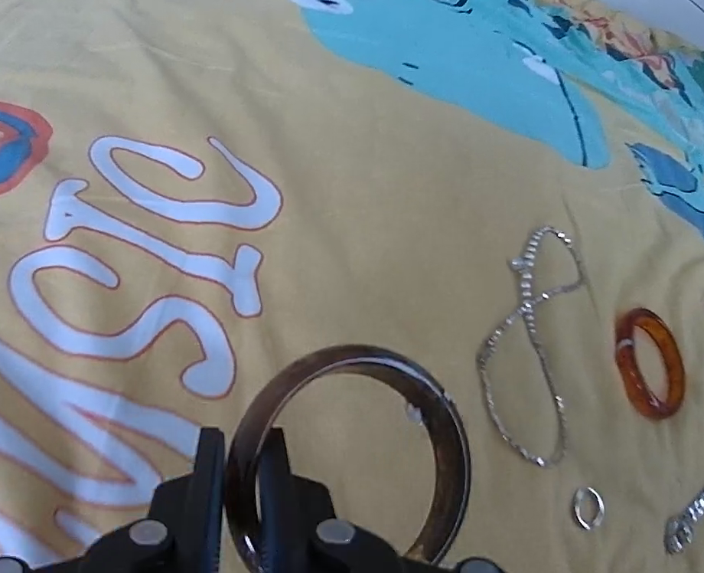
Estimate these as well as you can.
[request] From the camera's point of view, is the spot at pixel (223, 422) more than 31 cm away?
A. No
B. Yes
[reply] A. No
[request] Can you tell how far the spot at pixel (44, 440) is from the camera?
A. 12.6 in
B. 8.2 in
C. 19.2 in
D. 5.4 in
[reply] D. 5.4 in
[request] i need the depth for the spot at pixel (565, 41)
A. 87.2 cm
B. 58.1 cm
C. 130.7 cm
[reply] B. 58.1 cm
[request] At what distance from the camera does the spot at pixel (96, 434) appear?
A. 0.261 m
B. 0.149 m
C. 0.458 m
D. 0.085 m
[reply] B. 0.149 m
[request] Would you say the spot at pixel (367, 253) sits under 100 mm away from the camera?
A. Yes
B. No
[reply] B. No
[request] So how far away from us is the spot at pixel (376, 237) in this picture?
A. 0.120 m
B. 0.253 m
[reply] B. 0.253 m
